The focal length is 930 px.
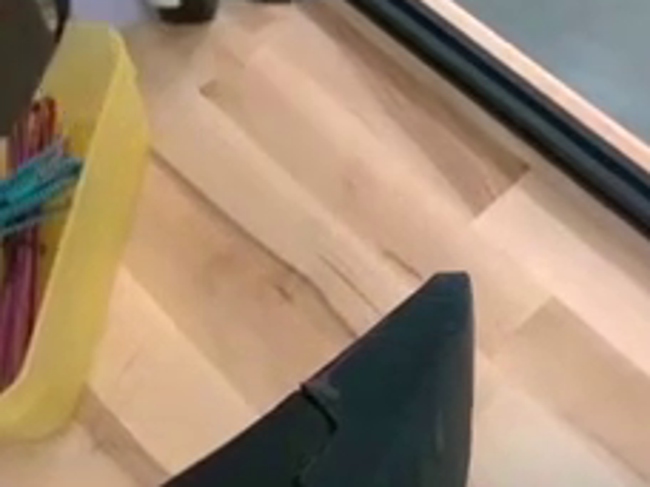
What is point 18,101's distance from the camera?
0.28 meters

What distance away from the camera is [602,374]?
1.324ft

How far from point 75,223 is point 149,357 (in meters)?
0.07

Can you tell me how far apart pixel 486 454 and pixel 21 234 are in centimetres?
24.1

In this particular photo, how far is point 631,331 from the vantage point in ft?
1.34

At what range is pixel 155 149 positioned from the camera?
1.649 ft

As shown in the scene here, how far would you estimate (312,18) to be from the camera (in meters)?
0.53

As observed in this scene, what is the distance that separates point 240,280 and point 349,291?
5.2cm

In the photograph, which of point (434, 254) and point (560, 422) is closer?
point (560, 422)

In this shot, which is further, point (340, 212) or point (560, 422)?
point (340, 212)

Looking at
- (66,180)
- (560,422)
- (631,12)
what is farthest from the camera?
(631,12)

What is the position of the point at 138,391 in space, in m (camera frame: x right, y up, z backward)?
(-0.079, -0.064, -0.441)

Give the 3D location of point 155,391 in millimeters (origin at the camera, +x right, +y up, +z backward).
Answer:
(-71, -64, -439)

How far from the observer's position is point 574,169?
0.45 m

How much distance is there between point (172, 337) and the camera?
0.45 m

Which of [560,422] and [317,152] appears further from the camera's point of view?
[317,152]

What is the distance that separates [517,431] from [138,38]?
304 mm

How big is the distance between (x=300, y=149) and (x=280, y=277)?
2.85 inches

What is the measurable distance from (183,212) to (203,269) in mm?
34

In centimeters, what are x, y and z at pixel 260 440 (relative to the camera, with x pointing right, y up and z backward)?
(-0.4, -1.4, -7.1)

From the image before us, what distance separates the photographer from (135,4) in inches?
21.07

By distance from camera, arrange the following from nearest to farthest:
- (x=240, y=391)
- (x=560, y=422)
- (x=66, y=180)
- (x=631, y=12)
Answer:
(x=560, y=422) < (x=240, y=391) < (x=66, y=180) < (x=631, y=12)

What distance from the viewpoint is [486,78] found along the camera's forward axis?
473 mm
